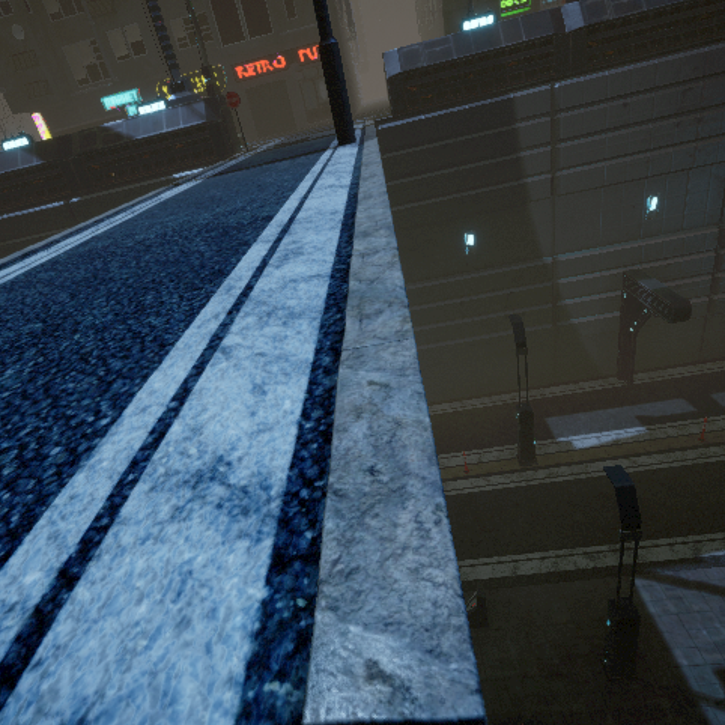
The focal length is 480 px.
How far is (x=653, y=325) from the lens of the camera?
20.6 m

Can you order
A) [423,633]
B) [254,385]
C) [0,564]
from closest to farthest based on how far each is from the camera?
[423,633] < [0,564] < [254,385]

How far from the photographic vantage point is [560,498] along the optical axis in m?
16.3

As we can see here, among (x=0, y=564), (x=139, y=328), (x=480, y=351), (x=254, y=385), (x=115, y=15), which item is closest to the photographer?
(x=0, y=564)

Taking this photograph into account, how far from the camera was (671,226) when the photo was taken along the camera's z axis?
18.6 metres

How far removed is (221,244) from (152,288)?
97cm

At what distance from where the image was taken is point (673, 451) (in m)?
17.2

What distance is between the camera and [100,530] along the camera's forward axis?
1229mm

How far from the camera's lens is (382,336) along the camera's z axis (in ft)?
6.07

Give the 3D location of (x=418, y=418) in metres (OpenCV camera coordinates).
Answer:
(0.15, 0.16, 1.34)

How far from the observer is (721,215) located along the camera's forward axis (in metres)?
18.5

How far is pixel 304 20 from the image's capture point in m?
24.7

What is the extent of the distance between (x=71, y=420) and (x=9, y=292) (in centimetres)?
324

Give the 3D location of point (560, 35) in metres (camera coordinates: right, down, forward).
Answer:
(6.41, -10.64, 16.01)

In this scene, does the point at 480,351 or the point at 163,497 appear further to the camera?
the point at 480,351

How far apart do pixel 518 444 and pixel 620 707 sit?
8323mm

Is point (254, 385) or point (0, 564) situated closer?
point (0, 564)

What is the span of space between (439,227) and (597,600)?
43.6 ft

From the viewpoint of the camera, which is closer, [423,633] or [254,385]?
[423,633]

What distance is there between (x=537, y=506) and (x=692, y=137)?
1364cm

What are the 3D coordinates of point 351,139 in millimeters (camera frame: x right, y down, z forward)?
(-262, -4836, 10465)

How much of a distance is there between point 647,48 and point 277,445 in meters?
20.5

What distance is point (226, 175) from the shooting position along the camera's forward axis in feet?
33.9
